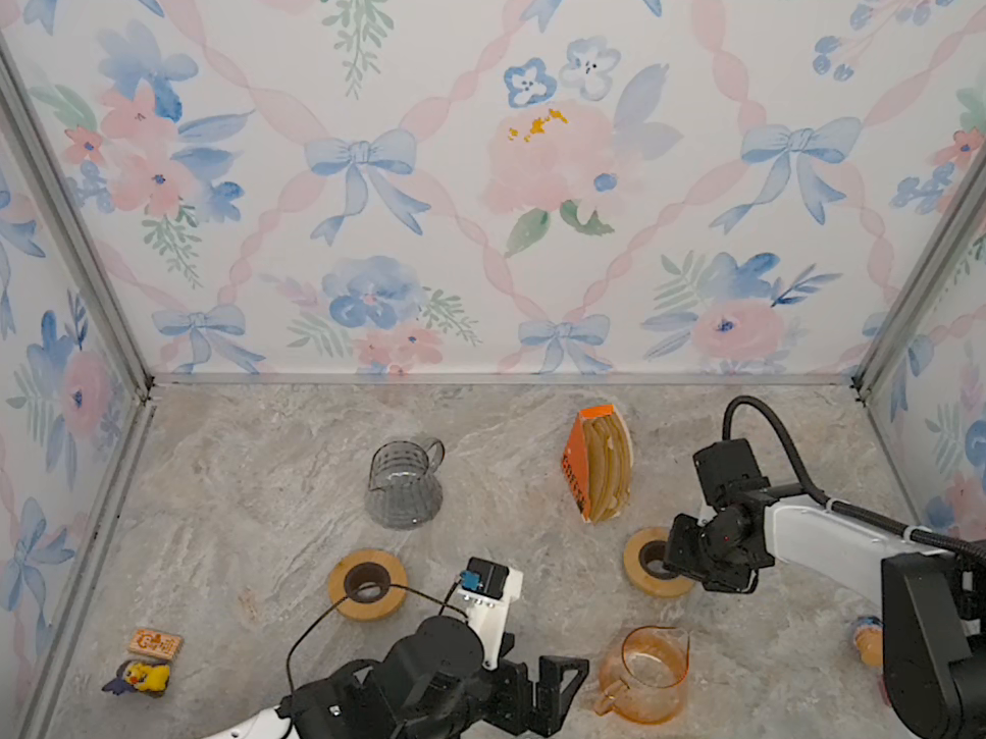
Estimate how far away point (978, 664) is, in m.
0.52
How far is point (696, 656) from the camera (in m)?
0.94
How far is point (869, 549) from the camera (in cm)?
60.7
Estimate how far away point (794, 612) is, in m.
0.98
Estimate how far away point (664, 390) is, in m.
1.24
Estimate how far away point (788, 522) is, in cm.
71.7
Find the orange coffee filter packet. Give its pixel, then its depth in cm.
(599, 454), 104.8 cm
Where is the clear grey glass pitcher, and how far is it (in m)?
(403, 490), 1.008 m
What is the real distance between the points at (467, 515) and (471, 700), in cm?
45.0
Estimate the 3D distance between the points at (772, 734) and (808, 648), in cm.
12.9
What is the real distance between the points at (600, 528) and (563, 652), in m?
0.20
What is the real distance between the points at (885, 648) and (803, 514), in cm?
15.5
